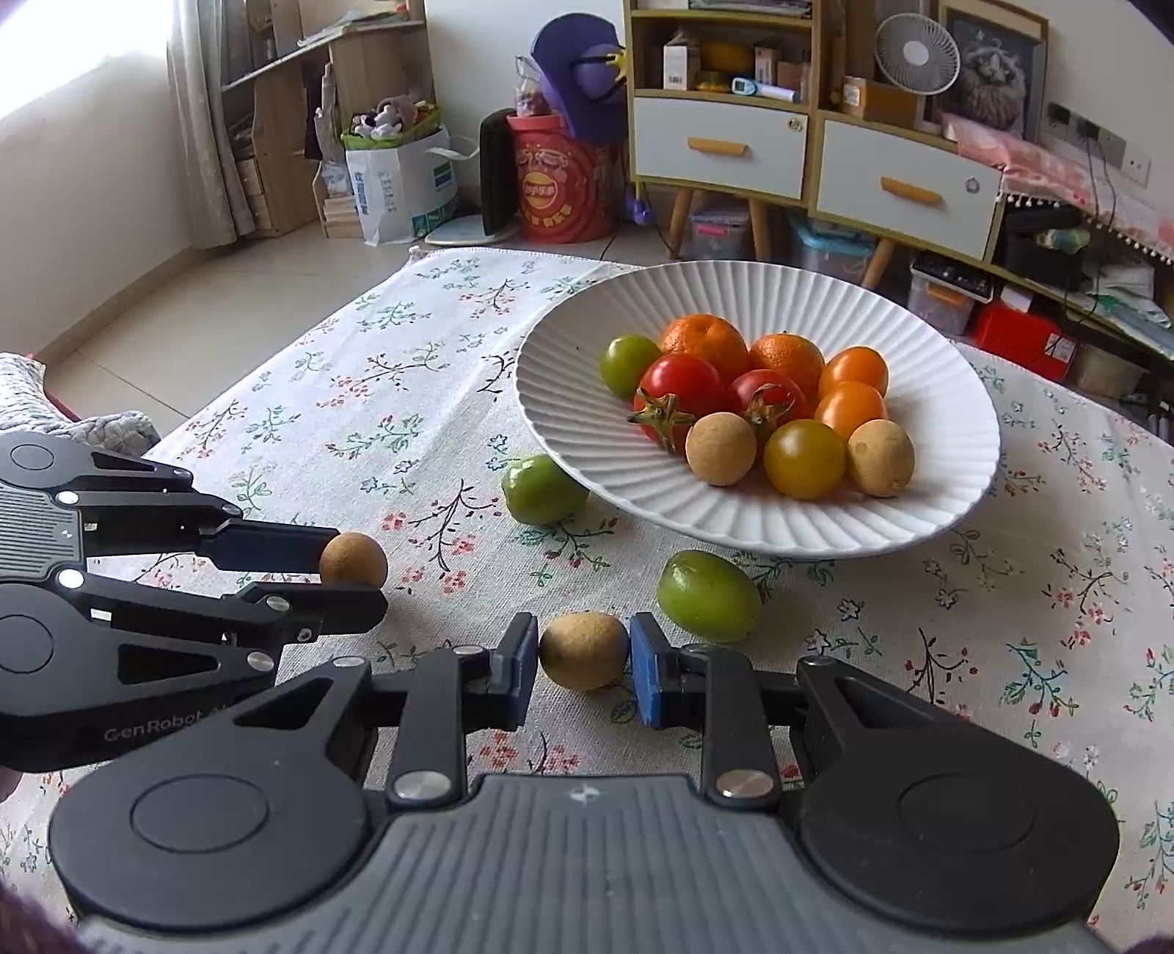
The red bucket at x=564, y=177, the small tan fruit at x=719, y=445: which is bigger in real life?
red bucket
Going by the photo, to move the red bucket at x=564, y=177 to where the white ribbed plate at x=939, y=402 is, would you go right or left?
right
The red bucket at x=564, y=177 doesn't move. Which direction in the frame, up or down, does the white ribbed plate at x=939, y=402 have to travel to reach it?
up
